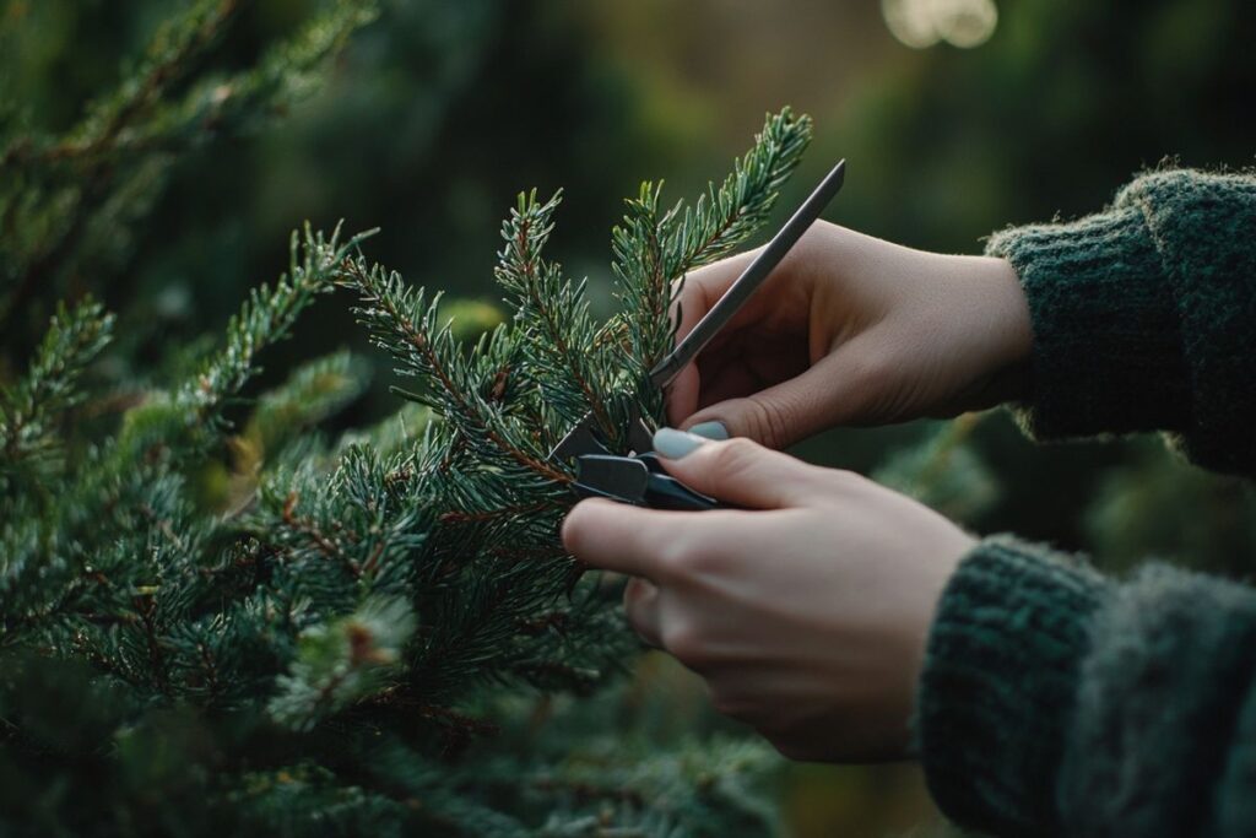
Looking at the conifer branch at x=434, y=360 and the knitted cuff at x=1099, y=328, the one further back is the knitted cuff.
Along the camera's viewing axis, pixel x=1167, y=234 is 48.6 centimetres out.
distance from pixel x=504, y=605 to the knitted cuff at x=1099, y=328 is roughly 27.2 centimetres
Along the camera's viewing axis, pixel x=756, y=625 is 35.4 centimetres out.
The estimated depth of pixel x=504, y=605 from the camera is 37.8 centimetres.
